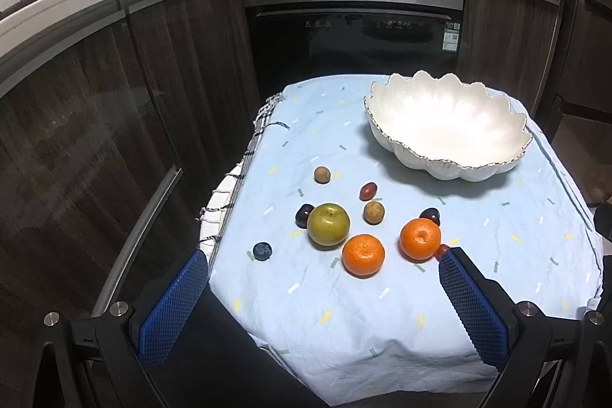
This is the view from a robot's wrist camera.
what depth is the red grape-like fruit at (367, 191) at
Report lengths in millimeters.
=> 367 millimeters.
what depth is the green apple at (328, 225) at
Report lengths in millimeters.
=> 297 millimeters.
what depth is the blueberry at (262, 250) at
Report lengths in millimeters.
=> 305 millimeters.
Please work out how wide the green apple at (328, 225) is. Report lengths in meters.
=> 0.047 meters.
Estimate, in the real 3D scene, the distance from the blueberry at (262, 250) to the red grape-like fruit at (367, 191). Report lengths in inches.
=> 6.0 inches.
